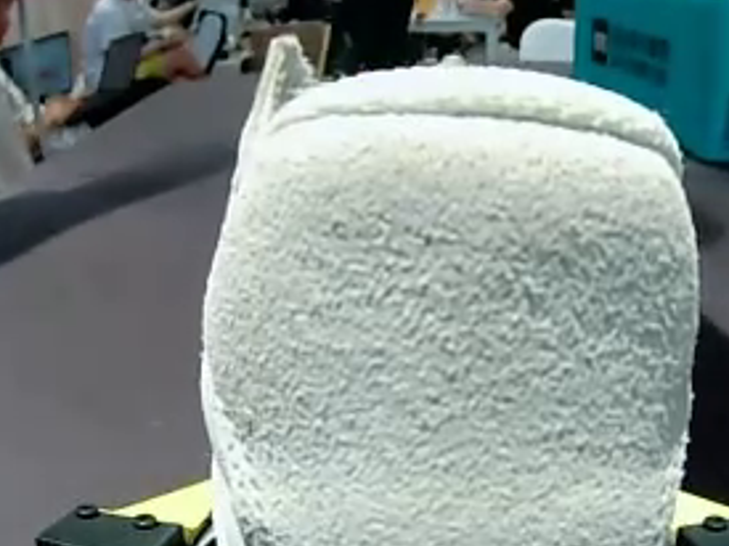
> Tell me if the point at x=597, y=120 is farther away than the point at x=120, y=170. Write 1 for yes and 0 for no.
0
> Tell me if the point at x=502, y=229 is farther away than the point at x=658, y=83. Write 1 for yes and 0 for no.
0
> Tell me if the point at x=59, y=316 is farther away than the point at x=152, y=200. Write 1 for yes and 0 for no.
0
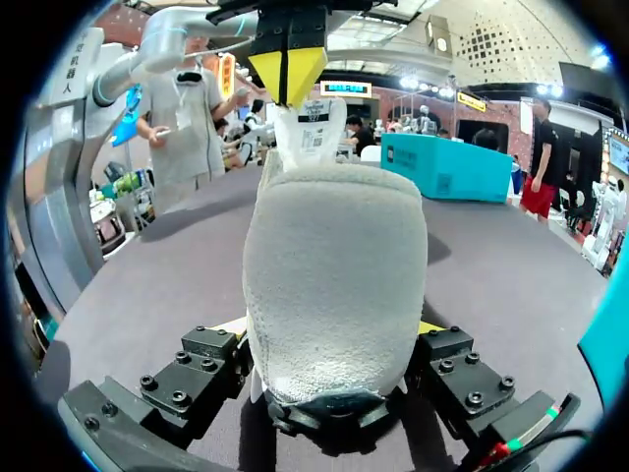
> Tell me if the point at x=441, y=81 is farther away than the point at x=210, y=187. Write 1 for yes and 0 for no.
1
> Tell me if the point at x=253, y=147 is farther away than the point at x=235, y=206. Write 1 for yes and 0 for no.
1
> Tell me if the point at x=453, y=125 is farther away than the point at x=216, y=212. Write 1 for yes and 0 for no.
1
